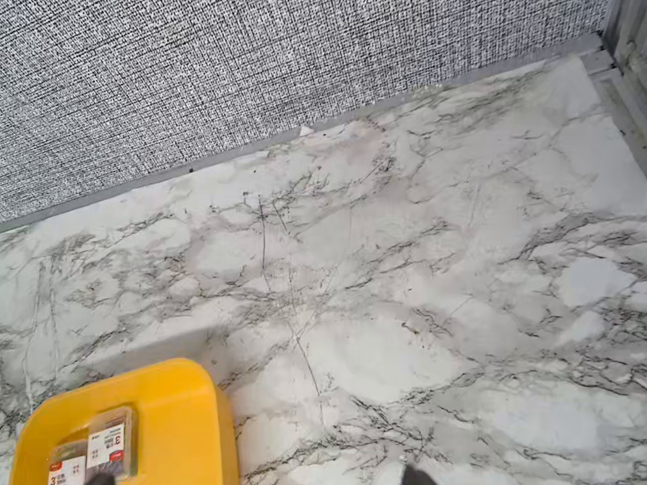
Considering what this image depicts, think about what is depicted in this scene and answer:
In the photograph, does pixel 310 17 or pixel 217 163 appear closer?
pixel 310 17

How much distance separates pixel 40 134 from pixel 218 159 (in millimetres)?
264

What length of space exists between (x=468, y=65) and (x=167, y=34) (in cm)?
38.7

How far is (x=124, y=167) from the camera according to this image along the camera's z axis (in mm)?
653

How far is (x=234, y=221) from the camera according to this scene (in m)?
0.571

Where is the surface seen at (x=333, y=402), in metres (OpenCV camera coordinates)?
(0.006, 0.148, 0.428)

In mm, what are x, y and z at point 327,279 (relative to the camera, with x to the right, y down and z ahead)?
(0, 40, 495)

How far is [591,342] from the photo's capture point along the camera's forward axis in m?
0.407

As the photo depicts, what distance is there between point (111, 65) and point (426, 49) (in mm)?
403

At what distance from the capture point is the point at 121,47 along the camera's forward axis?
1.686ft

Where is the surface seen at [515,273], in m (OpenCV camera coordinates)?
(0.181, 0.029, 0.451)

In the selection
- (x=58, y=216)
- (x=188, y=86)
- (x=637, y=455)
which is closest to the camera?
(x=637, y=455)

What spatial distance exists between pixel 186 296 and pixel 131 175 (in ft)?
0.839

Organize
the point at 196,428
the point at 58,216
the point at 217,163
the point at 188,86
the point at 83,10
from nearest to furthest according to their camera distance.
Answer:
the point at 196,428 → the point at 83,10 → the point at 188,86 → the point at 217,163 → the point at 58,216

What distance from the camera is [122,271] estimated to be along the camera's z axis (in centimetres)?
57.9

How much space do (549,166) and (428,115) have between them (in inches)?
5.93

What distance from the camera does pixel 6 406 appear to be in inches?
20.34

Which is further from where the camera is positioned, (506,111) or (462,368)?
(506,111)

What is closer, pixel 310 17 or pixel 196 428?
pixel 196 428

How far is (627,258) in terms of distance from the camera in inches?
17.11

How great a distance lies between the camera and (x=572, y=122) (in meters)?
0.517

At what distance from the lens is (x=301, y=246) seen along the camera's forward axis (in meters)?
0.525

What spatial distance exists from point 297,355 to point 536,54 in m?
0.451
